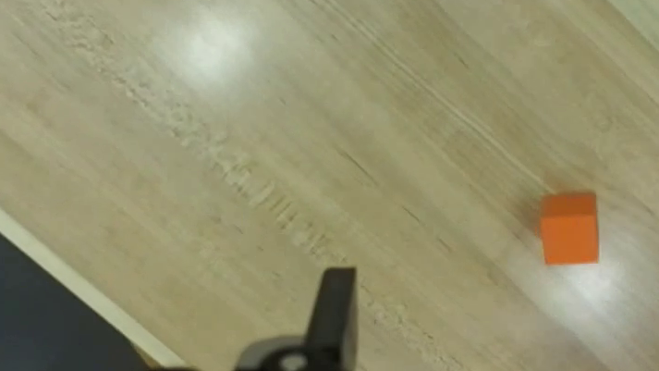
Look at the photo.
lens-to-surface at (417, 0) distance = 32.0 centimetres
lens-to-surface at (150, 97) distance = 39.2 centimetres
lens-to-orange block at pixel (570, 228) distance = 30.6 centimetres
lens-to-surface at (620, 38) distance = 29.3 centimetres
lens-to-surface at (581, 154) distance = 31.9 centimetres
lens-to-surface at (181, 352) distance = 46.0 centimetres
